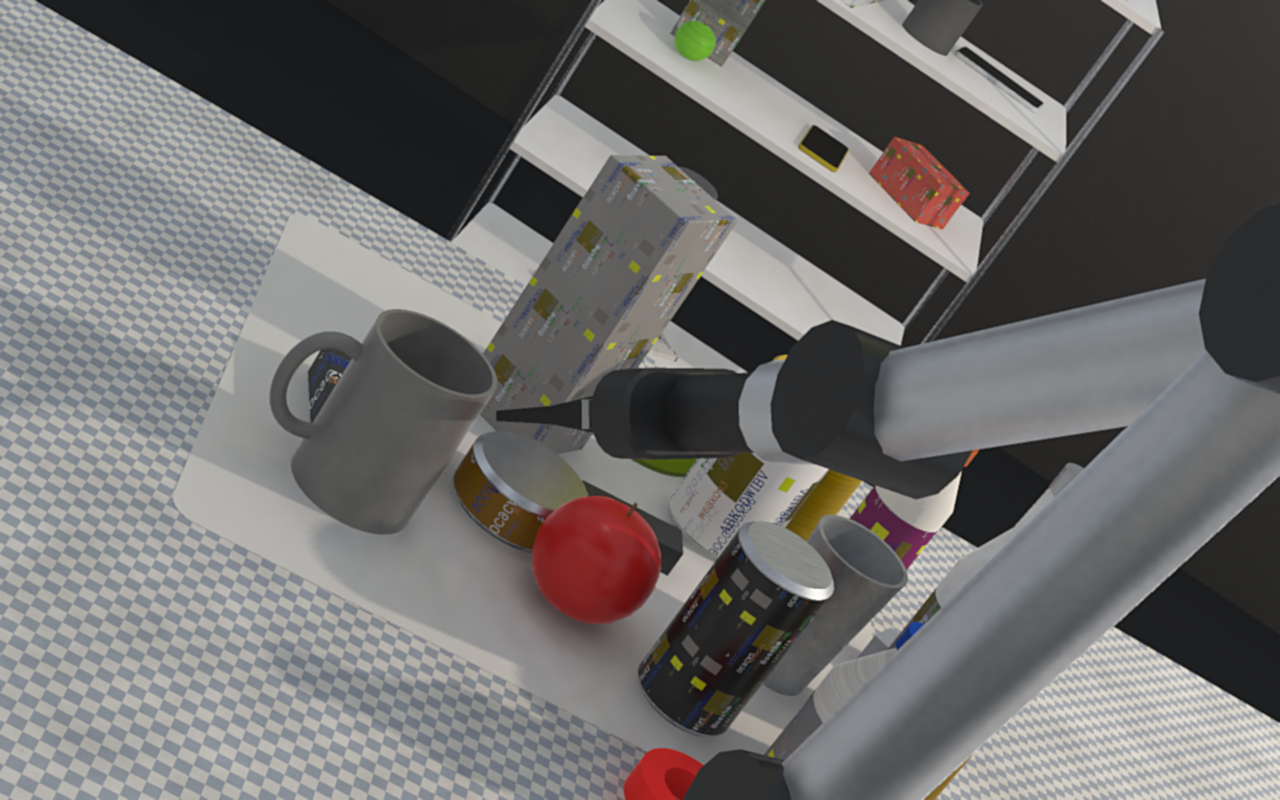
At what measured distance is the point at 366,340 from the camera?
48.45 inches

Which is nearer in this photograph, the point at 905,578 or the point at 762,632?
the point at 762,632

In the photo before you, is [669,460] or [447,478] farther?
[669,460]

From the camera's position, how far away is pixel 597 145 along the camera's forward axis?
11.298ft

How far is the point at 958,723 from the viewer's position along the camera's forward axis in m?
0.87

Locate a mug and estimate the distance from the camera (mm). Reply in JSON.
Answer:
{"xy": [385, 417], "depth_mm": 1218}

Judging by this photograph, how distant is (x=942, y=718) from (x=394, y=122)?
3591mm

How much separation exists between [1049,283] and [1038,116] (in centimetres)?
142.7

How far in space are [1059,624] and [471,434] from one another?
0.65 meters

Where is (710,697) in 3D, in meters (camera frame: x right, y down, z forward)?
(0.041, 0.175, 1.256)

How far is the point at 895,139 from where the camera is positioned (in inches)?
129.57

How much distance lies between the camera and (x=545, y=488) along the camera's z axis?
134.1 centimetres

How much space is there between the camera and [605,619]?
4.211 ft

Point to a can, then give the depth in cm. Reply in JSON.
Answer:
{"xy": [513, 486], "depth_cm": 132.1}

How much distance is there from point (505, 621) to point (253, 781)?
264 mm

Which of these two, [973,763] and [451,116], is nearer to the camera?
[973,763]

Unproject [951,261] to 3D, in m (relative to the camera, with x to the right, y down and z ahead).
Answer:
(0.465, -0.207, 3.190)

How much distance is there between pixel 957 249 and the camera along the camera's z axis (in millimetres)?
3258

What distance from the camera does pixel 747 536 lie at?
123.9 cm
